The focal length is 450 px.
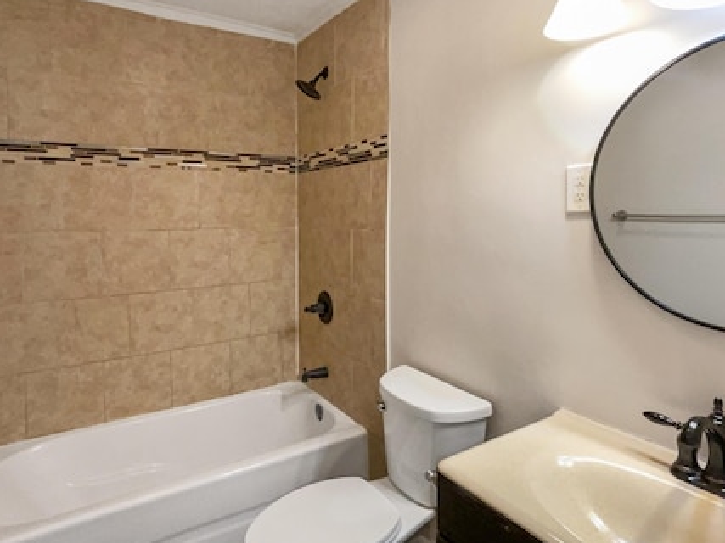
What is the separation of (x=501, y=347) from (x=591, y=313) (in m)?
0.31

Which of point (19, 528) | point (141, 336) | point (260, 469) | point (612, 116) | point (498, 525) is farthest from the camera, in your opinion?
point (141, 336)

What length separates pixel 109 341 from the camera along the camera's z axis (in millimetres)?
2076

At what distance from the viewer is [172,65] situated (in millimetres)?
2111

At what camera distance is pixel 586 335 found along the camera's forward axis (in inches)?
47.5

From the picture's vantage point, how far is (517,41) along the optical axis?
1324 mm

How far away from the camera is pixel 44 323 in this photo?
1929mm

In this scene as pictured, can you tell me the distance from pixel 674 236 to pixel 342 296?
140 centimetres

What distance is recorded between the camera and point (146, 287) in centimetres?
214

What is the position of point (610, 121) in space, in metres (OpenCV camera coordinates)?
(0.60, -0.37, 1.12)

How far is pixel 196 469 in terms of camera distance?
7.47 ft

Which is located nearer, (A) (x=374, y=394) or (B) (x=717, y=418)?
(B) (x=717, y=418)

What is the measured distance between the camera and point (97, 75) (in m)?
1.95

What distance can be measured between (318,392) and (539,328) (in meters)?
1.42

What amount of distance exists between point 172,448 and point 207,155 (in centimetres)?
149

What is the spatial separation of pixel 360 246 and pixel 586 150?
1038 millimetres

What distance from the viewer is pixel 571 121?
3.94ft

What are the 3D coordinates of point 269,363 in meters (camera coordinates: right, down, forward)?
(-0.54, 0.52, 2.53)

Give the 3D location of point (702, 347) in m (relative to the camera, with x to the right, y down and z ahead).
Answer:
(0.73, 0.16, 1.01)

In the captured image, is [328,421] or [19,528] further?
[328,421]

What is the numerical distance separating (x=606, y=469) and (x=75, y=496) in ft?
6.98

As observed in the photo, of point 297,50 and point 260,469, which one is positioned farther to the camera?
point 297,50

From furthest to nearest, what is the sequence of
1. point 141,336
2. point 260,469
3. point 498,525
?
point 141,336 > point 260,469 > point 498,525
